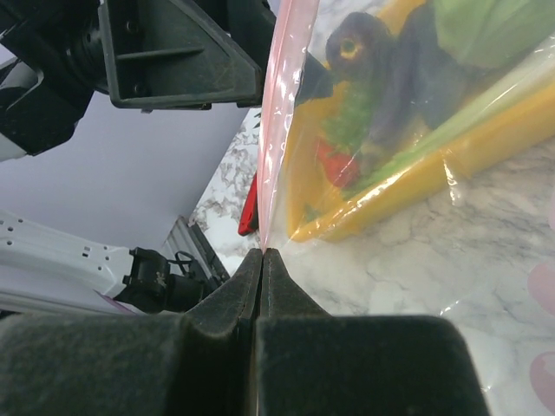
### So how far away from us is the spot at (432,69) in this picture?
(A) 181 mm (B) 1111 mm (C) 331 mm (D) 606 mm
(C) 331 mm

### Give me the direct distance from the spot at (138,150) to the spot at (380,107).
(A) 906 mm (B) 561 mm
(B) 561 mm

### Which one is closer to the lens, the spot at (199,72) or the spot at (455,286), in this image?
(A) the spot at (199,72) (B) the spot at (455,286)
(A) the spot at (199,72)

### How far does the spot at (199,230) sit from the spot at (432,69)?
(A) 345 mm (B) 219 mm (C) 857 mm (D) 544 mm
(D) 544 mm

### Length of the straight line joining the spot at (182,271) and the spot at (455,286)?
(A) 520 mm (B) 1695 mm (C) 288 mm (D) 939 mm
(A) 520 mm

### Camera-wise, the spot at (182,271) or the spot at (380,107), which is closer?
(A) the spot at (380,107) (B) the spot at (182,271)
(A) the spot at (380,107)

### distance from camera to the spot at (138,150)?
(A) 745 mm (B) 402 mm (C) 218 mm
(A) 745 mm

